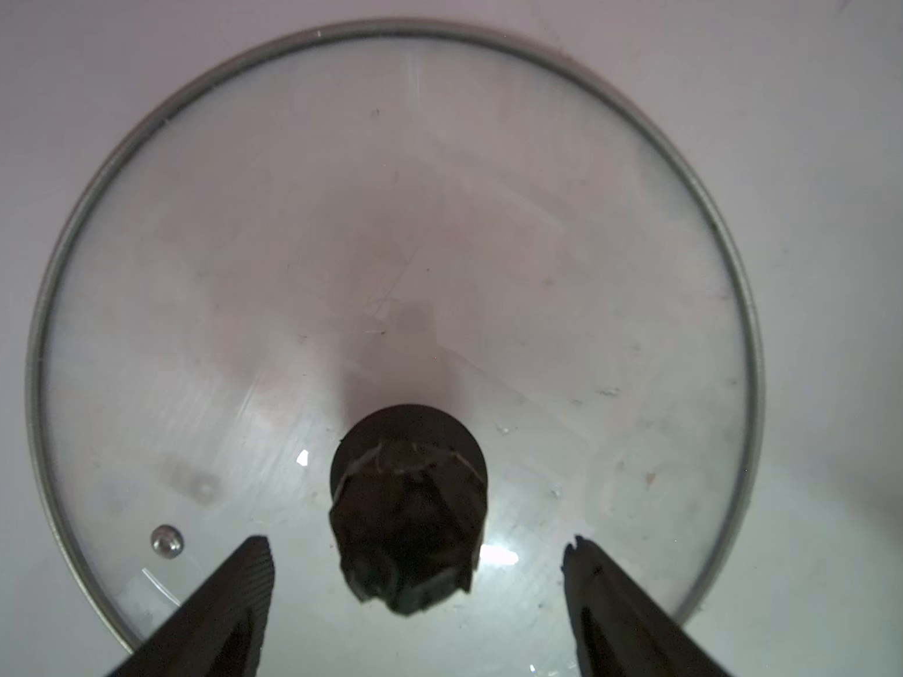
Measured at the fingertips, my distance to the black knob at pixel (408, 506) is 2 cm.
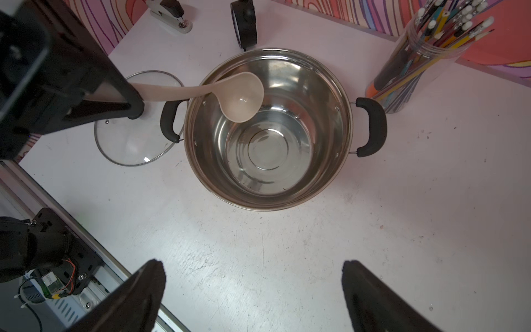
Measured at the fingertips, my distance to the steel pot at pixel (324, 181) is 20 cm.
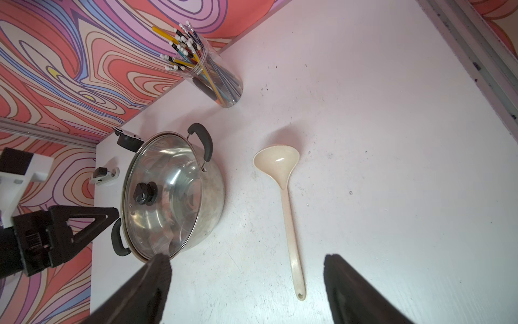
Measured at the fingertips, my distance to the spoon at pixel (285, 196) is 29 cm.
